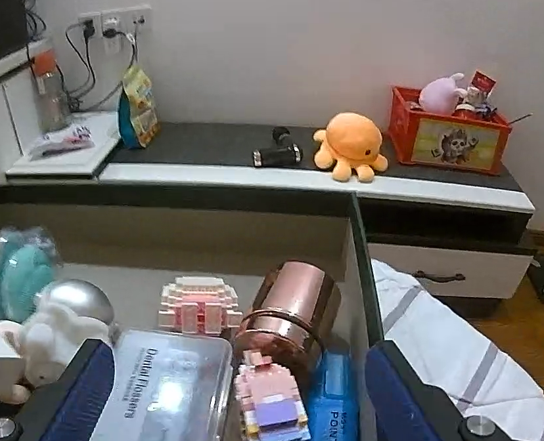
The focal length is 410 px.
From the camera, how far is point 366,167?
3.227ft

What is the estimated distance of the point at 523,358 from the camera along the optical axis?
996mm

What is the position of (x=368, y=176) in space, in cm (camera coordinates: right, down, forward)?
(23.7, -10.9, 96.9)

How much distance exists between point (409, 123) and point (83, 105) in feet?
3.32

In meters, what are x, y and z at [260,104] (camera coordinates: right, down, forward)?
(-0.032, -0.356, 1.212)

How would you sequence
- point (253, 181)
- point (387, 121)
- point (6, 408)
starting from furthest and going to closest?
point (387, 121), point (253, 181), point (6, 408)

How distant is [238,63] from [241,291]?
1020mm

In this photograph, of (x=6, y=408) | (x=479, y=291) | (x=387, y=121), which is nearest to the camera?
(x=6, y=408)

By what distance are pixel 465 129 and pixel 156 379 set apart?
105.5cm

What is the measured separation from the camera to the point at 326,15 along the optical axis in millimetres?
1043

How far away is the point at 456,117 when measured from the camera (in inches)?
38.44

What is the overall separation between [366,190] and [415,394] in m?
0.88

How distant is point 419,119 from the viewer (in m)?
0.99

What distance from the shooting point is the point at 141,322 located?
0.761 feet

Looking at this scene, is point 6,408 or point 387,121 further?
point 387,121

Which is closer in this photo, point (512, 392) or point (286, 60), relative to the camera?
point (512, 392)

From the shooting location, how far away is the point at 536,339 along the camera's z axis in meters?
1.05

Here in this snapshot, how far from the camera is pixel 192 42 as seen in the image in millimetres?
1104

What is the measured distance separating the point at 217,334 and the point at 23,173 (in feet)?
3.29

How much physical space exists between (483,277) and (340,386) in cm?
103.0

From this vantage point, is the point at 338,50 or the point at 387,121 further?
the point at 387,121

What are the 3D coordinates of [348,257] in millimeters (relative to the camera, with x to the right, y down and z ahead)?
(49, 23, 253)

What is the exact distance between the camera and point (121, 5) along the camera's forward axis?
103.3 cm
